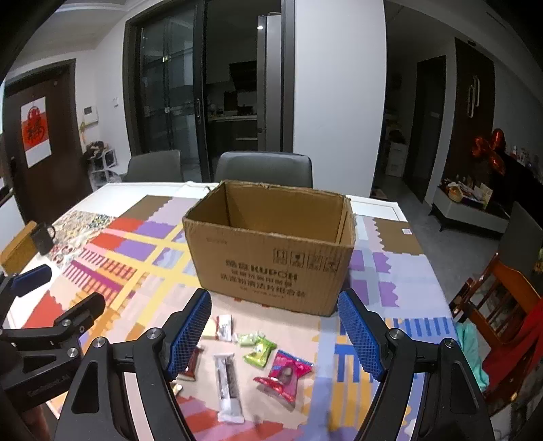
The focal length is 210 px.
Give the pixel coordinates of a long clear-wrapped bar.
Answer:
[228,383]

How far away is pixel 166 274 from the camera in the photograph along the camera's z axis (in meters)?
0.39

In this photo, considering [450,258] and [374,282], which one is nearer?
[374,282]

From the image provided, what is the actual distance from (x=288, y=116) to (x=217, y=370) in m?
1.39

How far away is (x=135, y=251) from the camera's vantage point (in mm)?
442

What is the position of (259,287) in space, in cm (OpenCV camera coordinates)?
(-2.2, 8.1, 30.6)

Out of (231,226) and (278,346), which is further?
(231,226)

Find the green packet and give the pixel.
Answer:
(259, 351)

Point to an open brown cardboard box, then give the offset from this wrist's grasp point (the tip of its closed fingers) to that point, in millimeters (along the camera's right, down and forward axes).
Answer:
[271, 265], offset (-5, 4, 139)

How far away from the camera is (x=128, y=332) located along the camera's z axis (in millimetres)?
266

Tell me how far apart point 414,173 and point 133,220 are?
3.41 m

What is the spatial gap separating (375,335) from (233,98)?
405.7cm

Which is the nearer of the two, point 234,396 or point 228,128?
point 234,396

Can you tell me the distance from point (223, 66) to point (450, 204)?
12.563 ft

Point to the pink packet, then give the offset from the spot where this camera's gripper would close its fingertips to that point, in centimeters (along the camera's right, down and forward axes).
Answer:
(285,373), offset (1.2, 13.7, 8.9)

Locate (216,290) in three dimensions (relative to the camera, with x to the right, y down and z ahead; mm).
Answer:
(-102, 98, 346)

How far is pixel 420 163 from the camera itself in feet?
7.78

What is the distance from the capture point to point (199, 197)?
2.221 ft

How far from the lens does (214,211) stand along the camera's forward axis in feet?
1.21

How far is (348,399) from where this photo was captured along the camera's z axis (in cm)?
20.0

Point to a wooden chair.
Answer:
(499, 299)

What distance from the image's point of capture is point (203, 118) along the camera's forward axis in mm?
1417
